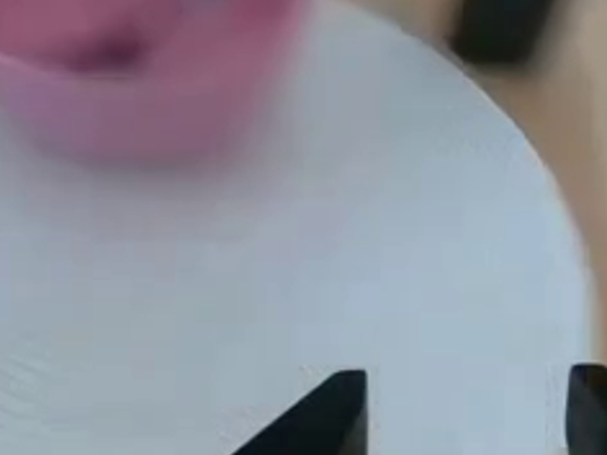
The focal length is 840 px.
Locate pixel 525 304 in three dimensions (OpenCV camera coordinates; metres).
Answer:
(0.090, 0.031, 0.326)

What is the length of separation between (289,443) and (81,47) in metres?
0.344

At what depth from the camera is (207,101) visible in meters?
0.305

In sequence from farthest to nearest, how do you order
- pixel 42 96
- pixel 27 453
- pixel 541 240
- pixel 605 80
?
pixel 605 80 → pixel 541 240 → pixel 42 96 → pixel 27 453

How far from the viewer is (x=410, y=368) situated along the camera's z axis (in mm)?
302

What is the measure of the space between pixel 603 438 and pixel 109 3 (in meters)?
0.354

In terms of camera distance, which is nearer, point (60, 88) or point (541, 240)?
point (60, 88)

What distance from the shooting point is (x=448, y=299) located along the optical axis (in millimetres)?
324

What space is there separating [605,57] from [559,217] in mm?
134

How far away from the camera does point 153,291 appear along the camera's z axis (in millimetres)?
316

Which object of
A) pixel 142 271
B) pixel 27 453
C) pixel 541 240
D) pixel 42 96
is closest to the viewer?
pixel 27 453

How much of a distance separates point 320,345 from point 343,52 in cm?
17.3

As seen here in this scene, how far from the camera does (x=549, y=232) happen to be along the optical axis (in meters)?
0.352

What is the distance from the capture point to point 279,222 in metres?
0.343

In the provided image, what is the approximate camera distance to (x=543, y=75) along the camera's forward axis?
42.8 cm

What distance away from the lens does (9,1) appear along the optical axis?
36.8 cm

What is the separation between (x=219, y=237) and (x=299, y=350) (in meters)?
0.060

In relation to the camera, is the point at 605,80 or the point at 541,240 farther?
the point at 605,80

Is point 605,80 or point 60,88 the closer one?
point 60,88

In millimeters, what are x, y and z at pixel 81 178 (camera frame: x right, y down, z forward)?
(-89, -20, 349)

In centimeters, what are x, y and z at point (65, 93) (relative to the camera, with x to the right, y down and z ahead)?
(-8.0, -4.5, 29.3)

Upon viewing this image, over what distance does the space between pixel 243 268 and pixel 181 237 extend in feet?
0.092

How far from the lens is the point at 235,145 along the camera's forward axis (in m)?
0.370
